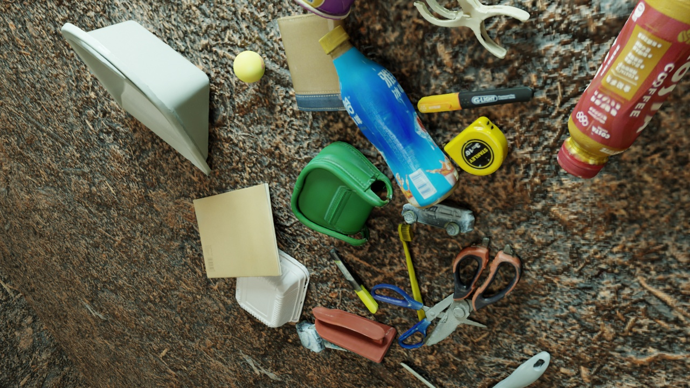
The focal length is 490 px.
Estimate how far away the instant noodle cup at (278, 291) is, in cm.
90.6
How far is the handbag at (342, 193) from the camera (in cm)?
65.9
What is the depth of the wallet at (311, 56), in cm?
58.6
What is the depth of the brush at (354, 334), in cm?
82.5
